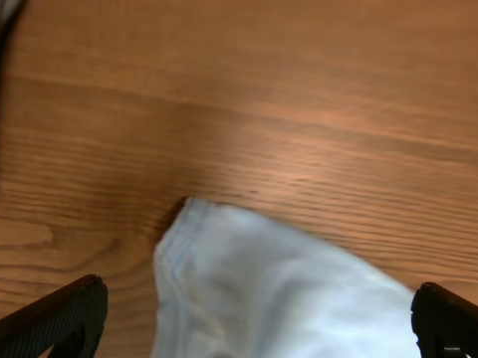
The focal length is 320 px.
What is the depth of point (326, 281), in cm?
21.8
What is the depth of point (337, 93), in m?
0.220
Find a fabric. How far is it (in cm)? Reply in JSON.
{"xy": [271, 294], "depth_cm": 21.4}
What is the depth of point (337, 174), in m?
0.220
